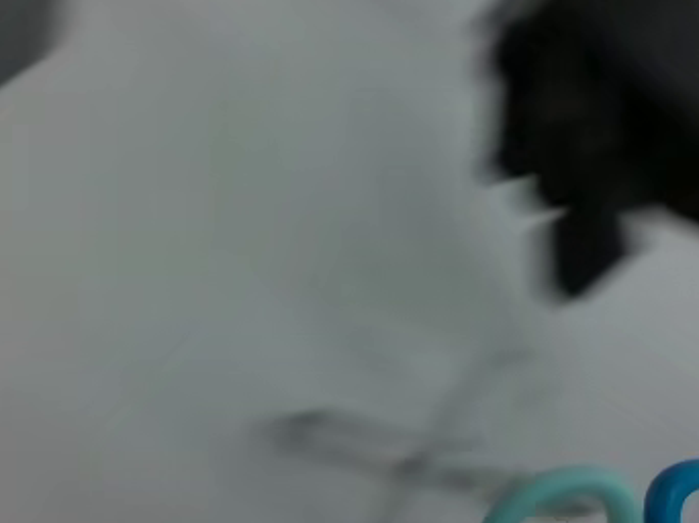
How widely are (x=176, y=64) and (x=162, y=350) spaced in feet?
0.451

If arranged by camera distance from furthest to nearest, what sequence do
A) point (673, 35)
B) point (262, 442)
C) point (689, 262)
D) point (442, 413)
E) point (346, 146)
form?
point (689, 262) → point (346, 146) → point (442, 413) → point (262, 442) → point (673, 35)

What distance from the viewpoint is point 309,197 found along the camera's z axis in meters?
0.485

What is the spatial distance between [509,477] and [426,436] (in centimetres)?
4.0

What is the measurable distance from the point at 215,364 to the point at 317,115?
0.153m

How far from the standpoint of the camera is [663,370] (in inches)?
22.54

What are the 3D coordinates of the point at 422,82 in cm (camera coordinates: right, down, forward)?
(3.4, -8.4, 58.5)

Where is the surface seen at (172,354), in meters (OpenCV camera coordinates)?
(-0.056, 0.030, 0.395)

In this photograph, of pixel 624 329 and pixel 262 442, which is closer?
pixel 262 442

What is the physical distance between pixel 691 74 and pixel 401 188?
0.659ft

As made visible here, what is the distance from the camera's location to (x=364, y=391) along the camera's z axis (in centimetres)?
44.0

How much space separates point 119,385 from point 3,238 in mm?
58

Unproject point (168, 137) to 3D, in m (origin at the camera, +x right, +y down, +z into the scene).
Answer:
(-0.066, -0.045, 0.454)

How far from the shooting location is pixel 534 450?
48.0 centimetres

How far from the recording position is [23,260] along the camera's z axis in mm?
380

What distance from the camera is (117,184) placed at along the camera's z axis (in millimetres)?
423

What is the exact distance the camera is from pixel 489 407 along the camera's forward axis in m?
0.474

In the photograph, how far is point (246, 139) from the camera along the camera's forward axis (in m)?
0.481

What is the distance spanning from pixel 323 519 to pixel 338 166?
0.547ft

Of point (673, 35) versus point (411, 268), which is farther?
point (411, 268)

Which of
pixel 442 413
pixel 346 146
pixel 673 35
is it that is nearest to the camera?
pixel 673 35

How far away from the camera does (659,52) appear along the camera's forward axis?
0.342 meters

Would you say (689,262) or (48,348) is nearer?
(48,348)
